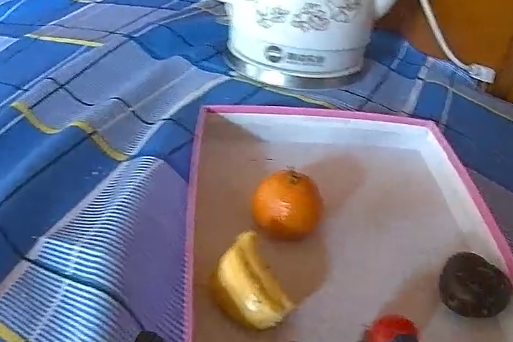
When the yellow fruit at column 245, row 289 is spotted after the dark brown fruit chunk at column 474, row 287 during a straight side-to-side glance across the photo, toward which side, right or left, is the glance moving? Left
After spinning the image a half circle, would the dark brown fruit chunk lie left or right of centre? Left
